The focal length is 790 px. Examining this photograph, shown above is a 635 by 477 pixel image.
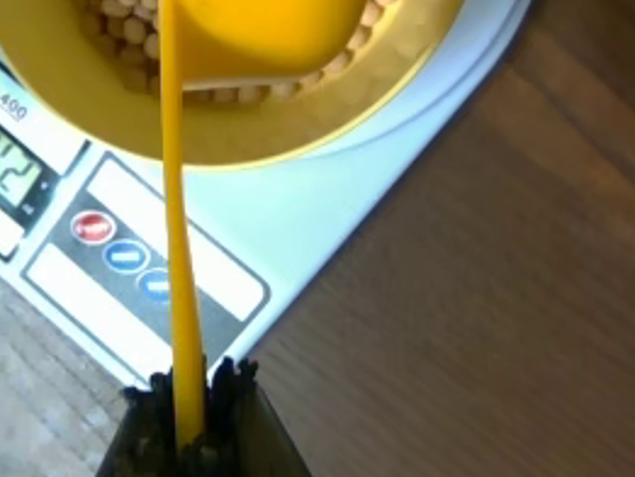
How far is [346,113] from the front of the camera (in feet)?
0.581

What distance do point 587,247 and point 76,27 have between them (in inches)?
6.51

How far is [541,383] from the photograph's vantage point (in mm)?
267

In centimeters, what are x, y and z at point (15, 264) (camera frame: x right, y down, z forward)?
(-10.1, 0.9, 25.4)

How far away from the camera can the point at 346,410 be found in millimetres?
273

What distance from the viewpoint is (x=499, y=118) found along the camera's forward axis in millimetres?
252

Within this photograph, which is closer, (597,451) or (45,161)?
(45,161)

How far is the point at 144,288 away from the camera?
250 mm

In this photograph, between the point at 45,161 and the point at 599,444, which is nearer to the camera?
the point at 45,161

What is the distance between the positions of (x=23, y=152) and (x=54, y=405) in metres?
0.096

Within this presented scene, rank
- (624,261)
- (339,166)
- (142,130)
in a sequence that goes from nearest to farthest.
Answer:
(142,130), (339,166), (624,261)

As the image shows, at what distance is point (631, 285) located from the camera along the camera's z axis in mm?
259

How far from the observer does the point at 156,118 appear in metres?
0.196

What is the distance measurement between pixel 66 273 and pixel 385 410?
4.47 inches

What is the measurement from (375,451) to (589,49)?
0.469 ft

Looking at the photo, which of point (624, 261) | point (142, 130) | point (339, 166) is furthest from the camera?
point (624, 261)

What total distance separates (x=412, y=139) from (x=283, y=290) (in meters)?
0.059

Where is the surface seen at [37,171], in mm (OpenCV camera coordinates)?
(-90, -21, 245)

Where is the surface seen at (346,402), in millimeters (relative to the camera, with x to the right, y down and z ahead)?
(8, 54, 272)

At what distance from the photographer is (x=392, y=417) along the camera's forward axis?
0.272 meters

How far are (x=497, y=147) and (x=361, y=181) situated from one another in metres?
0.047

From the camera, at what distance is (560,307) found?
26.2 cm
